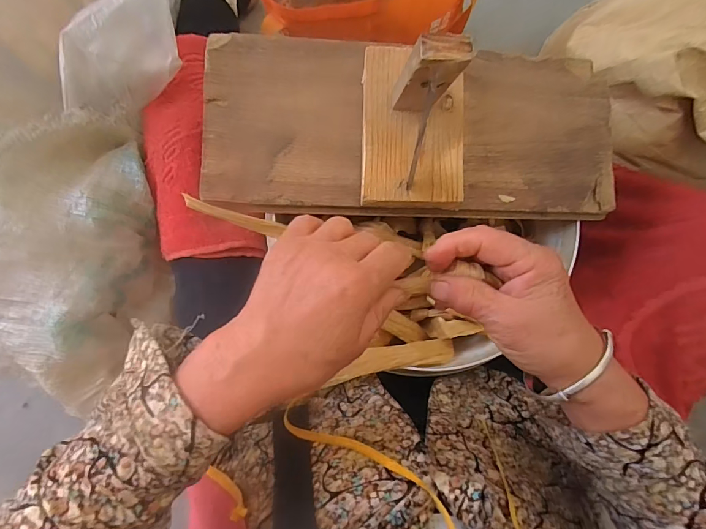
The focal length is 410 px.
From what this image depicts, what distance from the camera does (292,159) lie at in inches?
14.48

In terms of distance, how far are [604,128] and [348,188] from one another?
0.260 meters

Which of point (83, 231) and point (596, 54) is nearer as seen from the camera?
point (83, 231)

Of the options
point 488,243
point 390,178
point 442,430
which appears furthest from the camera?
point 390,178

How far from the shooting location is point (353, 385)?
1.223 ft

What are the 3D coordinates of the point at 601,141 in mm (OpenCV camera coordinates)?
(242, -120, 394)

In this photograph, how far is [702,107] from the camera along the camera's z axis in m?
0.440

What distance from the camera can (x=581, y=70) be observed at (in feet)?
1.331

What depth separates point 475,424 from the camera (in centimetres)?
35.5

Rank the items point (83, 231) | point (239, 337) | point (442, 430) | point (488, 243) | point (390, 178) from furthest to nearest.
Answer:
point (83, 231)
point (390, 178)
point (442, 430)
point (488, 243)
point (239, 337)

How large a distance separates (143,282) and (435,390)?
1.131 ft

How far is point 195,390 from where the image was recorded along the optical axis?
220 mm

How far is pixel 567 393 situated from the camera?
25.2 centimetres

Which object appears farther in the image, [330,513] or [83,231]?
[83,231]

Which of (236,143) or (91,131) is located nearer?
(236,143)

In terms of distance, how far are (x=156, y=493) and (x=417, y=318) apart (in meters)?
0.296

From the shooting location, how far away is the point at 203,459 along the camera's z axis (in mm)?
221

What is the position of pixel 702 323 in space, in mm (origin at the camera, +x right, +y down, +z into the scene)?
(321, 54, 372)

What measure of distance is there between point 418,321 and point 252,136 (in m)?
0.255

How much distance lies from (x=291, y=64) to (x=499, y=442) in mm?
383

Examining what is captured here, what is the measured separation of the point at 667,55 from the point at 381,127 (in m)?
0.334

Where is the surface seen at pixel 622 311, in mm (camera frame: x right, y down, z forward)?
(280, 49, 420)

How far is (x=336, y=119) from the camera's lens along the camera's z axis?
1.231 feet
